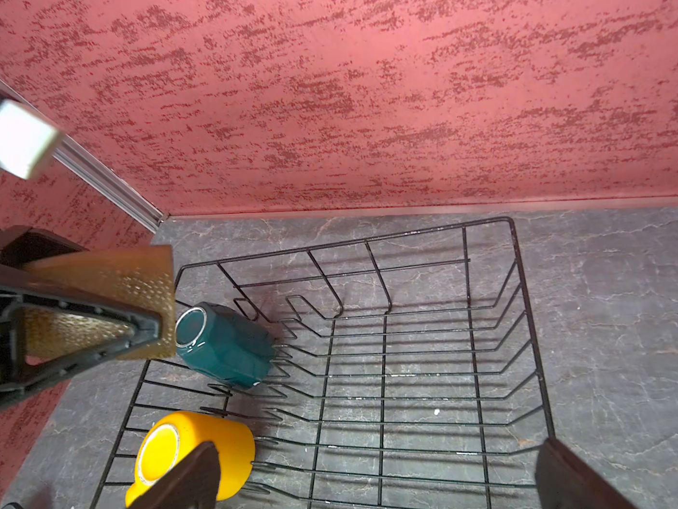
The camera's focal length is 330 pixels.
Prompt: If you push the teal mug located at [225, 346] sideways from its right side, as seen from the camera, does it move toward the gripper or away from the gripper?
Response: away from the gripper

Prompt: When adding a border on one side to centre the teal mug located at [225, 346], which side is left without a border, right or left?
Response: right

